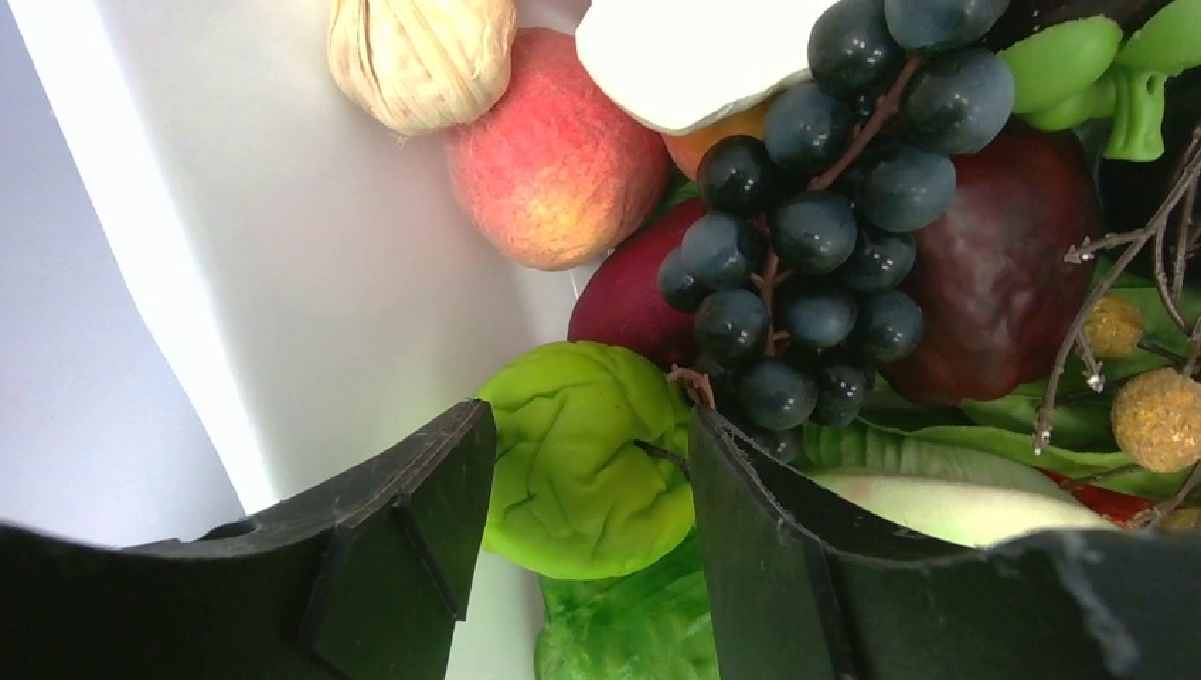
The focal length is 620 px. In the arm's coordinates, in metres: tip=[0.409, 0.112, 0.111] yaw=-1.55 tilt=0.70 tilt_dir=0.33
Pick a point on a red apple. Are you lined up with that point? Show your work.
Red apple: at (623, 318)
Going straight down, the gripper lands at: (589, 415)
Offset right in the image: about -0.004 m
Offset up in the image: about 0.015 m
Image right, in the arm's axes = (cos(yaw), sin(yaw)) = (cos(-1.55), sin(-1.55)) = (0.021, -1.000)
Image up, in the arm's axes = (-sin(yaw), cos(yaw)) = (1.000, 0.021)
Move = offset right * image right + offset up * image up = -0.004 * (0.021, -1.000) + 0.015 * (1.000, 0.021) = (0.015, 0.004) m
New position = tip + move = (0.409, 0.112) + (0.015, 0.004) = (0.424, 0.116) m
Distance to move = sqrt(0.015^2 + 0.004^2) = 0.016 m
Lined up (within 0.02 m)? 0.016 < 0.02, so yes
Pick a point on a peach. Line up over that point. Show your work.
Peach: at (561, 166)
Going straight down, the gripper lands at: (589, 415)
Offset right in the image: about -0.017 m
Offset up in the image: about 0.060 m
Image right, in the arm's axes = (cos(yaw), sin(yaw)) = (cos(-1.55), sin(-1.55)) = (0.021, -1.000)
Image up, in the arm's axes = (-sin(yaw), cos(yaw)) = (1.000, 0.021)
Move = offset right * image right + offset up * image up = -0.017 * (0.021, -1.000) + 0.060 * (1.000, 0.021) = (0.060, 0.018) m
New position = tip + move = (0.409, 0.112) + (0.060, 0.018) = (0.469, 0.130) m
Distance to move = sqrt(0.060^2 + 0.018^2) = 0.063 m
Lined up before moving (within 0.02 m)? 0.063 >= 0.02, so no
